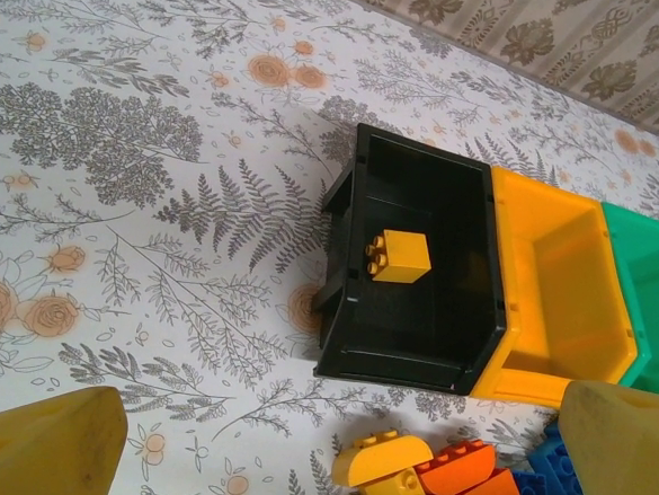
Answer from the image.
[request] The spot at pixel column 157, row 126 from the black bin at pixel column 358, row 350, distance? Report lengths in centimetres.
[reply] Looks like 24.2 cm.
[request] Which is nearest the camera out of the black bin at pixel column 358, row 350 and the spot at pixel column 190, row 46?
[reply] The black bin at pixel column 358, row 350 is closer to the camera.
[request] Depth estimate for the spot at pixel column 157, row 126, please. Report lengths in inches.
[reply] 14.2 in, roughly.
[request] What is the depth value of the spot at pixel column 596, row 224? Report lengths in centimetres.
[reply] It's roughly 38.3 cm from the lens.
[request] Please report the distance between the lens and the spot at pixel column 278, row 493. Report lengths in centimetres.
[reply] About 28.4 cm.
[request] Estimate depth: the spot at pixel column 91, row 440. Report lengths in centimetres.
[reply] 8.3 cm.
